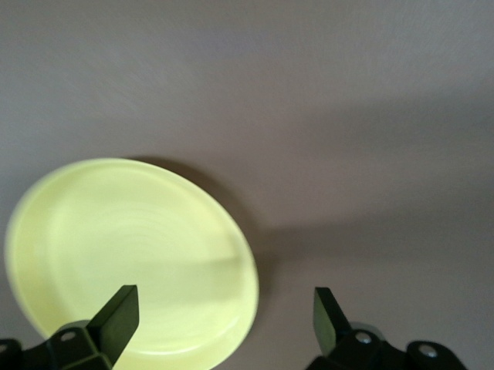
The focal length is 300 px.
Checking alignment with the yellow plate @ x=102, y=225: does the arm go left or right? left
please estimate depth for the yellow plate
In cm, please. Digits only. 22.1
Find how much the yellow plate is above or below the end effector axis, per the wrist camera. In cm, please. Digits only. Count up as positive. 2.4
